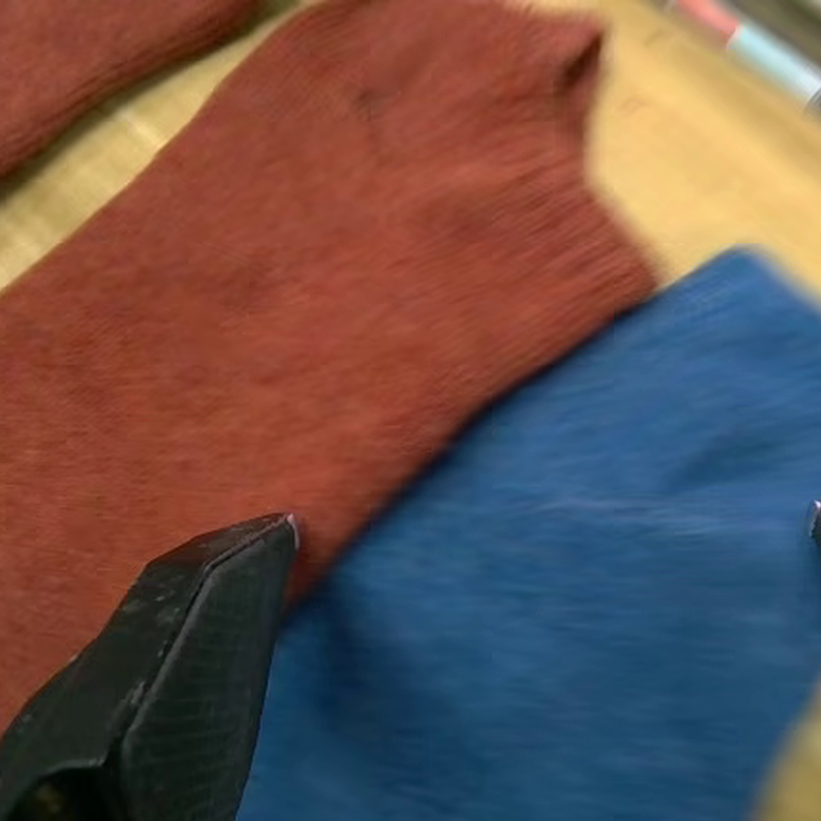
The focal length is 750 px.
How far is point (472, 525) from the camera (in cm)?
10.7
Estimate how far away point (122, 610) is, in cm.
7.0
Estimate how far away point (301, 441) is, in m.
0.112
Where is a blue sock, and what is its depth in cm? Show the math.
Position in the image: (647, 571)
Edge pixels: (374, 526), (783, 739)
Span in pixels = sqrt((783 - 374)**2 + (739 - 526)**2) = 461 px
Physical span ~ 6.2 cm
Depth = focal length * physical span / span in pixels = 750 * 6.2 / 461 = 10.1 cm
